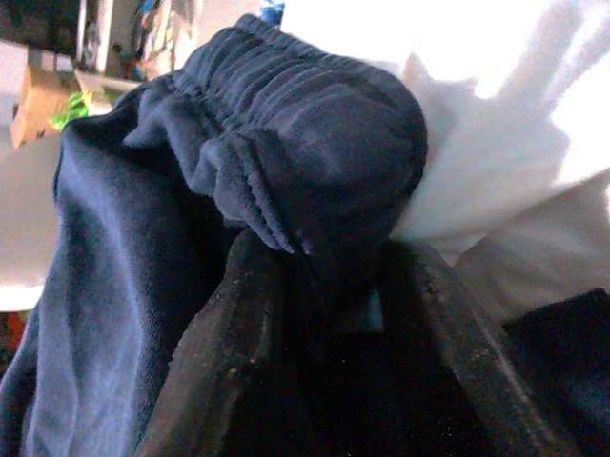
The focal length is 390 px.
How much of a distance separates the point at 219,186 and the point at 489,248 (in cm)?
6.2

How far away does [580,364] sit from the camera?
70 mm

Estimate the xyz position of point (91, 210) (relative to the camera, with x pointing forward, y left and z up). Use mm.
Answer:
(140, 79, 6)

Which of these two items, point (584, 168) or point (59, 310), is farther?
point (59, 310)

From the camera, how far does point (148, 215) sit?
0.104m

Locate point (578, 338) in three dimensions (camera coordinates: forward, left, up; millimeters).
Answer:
(73, -52, -21)

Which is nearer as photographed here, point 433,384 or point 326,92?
point 433,384

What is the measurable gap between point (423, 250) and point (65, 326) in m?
0.138

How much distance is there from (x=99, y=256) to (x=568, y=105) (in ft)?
0.467

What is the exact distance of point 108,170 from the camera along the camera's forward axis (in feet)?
0.399

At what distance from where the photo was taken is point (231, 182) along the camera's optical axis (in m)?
0.073

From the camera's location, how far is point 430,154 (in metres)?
0.086

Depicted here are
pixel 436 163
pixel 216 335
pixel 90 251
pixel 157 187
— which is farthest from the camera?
pixel 90 251

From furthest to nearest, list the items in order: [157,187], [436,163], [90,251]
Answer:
[90,251], [157,187], [436,163]

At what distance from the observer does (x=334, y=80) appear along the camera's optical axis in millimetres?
92

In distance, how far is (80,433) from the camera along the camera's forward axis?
0.133 meters

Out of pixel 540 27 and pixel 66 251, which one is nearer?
pixel 540 27

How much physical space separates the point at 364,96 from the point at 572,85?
3.9 centimetres

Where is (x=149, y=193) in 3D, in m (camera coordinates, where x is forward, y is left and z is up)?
(0.110, 0.045, 0.010)

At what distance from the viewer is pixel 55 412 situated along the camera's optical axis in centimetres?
15.2

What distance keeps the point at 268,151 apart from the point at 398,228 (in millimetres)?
35

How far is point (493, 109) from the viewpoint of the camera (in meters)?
0.079

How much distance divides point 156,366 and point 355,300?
0.149 feet
